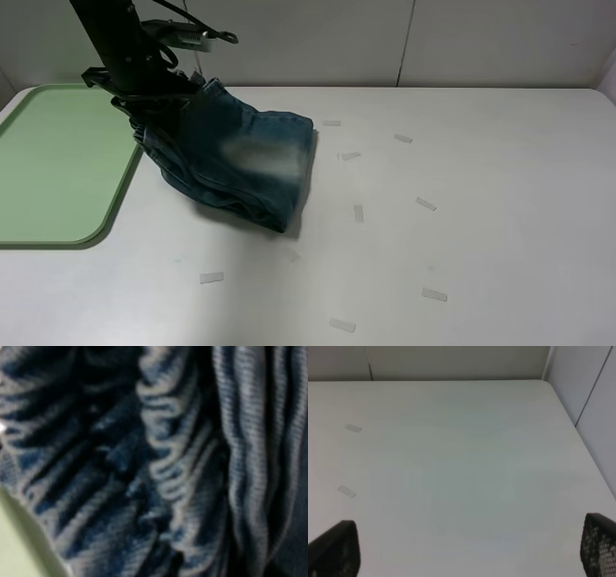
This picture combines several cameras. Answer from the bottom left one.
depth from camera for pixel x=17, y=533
8.3 inches
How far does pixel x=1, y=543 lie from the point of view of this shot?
8.4 inches
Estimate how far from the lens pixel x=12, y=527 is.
8.3 inches
